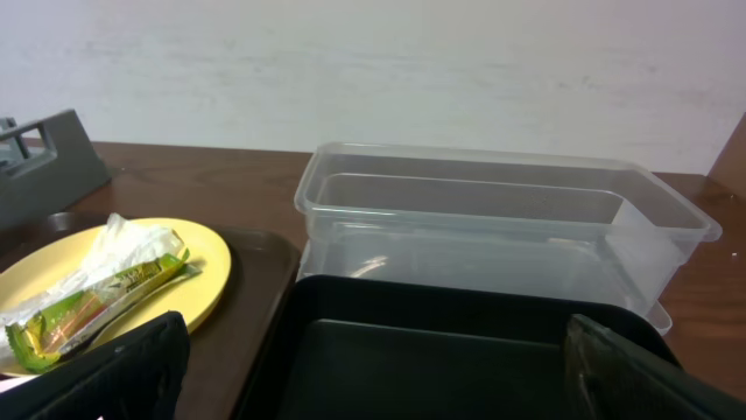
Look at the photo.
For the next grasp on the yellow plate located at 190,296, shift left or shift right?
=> Left.
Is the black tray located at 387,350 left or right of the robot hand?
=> Right.
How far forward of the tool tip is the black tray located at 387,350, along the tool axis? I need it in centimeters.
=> 14.8 centimetres.
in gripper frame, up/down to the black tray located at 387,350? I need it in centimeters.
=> Down: 14.9 centimetres.
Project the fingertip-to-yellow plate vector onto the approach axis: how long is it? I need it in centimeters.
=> 18.8 centimetres.
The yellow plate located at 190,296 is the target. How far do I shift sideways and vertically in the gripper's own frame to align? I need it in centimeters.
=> Left: 15.4 centimetres and down: 13.1 centimetres.
